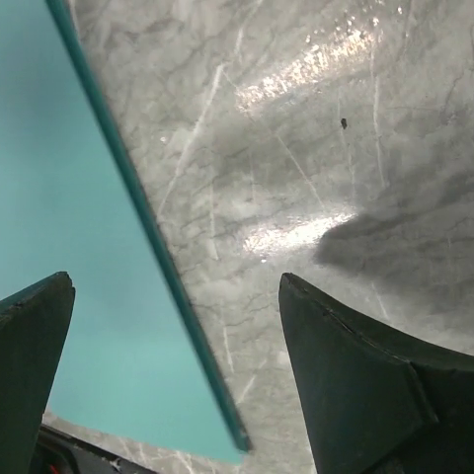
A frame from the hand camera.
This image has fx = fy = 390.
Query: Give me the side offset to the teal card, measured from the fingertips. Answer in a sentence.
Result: The left/right gap between the gripper fingers and the teal card measures 0.124 m to the left.
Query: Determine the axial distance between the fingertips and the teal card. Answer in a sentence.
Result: Along the tool axis, the teal card sits beyond the tool tip by 0.148 m.
